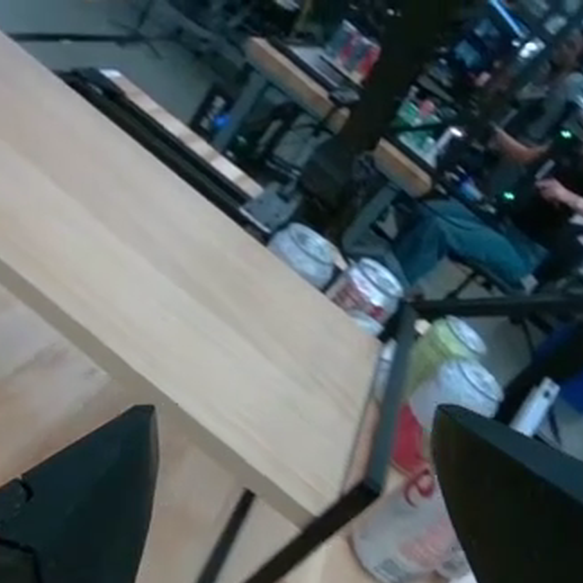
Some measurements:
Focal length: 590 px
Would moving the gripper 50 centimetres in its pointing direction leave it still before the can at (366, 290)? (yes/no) No
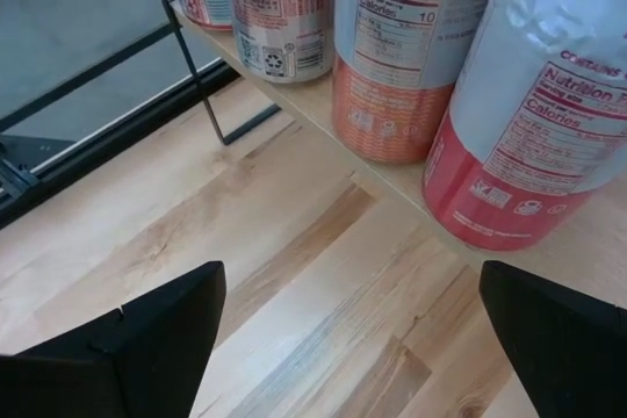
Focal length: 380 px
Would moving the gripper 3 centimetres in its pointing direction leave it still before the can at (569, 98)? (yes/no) No
